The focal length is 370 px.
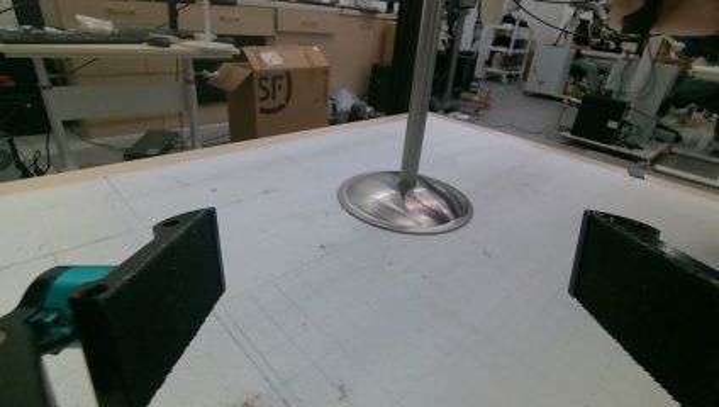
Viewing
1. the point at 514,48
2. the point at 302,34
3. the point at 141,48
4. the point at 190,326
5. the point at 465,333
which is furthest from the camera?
the point at 514,48

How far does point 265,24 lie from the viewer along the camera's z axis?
8.064 ft

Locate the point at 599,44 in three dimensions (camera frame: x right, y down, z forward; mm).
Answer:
(2239, -1463, 3371)

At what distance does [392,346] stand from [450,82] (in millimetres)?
3236

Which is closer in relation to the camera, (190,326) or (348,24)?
(190,326)

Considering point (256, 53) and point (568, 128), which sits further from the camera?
point (568, 128)

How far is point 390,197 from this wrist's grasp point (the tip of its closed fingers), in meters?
0.293

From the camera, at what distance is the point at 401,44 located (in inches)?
75.95

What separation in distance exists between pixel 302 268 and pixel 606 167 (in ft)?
1.961

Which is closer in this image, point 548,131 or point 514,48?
point 548,131

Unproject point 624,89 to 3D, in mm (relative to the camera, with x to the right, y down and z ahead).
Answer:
(2126, -906, 2895)

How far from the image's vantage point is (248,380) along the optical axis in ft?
0.656

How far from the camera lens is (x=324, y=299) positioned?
0.876 feet

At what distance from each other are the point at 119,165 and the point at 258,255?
26.1cm

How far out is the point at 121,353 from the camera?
0.060 meters

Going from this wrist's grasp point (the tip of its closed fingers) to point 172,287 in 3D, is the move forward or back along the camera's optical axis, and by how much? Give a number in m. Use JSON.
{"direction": "back", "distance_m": 0.037}

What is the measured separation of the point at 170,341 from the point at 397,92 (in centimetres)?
207.4

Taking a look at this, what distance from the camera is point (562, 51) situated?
3.610 m

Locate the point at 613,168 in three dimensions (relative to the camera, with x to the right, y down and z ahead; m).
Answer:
(0.444, -0.059, 0.633)

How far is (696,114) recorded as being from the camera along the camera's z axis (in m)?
2.978

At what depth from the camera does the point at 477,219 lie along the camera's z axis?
40.4cm

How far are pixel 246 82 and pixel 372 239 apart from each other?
1.582m

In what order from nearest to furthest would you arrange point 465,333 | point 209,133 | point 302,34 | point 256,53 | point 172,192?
point 465,333, point 172,192, point 256,53, point 209,133, point 302,34

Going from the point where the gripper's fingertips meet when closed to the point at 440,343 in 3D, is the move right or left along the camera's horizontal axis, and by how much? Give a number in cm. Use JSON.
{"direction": "right", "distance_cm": 4.3}

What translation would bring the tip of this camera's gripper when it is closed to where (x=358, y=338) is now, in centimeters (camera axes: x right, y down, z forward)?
(-1.0, 8.1, 12.4)

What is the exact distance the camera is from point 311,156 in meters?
0.529

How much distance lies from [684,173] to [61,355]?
3267 mm
